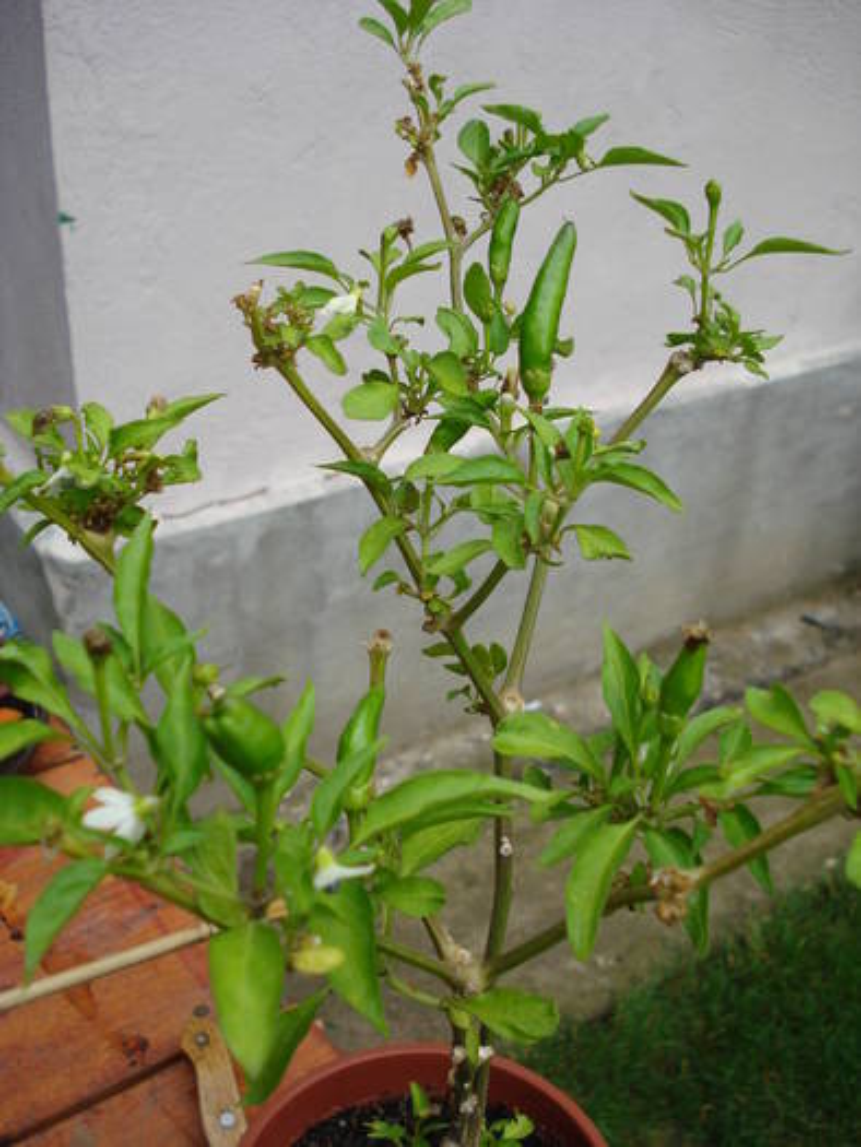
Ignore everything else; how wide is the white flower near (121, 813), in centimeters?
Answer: 1.7 centimeters.
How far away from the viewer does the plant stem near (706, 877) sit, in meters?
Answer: 0.576 meters.
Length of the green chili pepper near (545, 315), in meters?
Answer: 0.065 meters.
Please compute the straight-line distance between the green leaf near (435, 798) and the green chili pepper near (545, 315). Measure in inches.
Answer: 7.6 inches.
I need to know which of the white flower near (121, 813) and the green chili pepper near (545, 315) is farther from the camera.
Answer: The green chili pepper.
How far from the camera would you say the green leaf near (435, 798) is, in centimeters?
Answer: 56.6 centimeters.
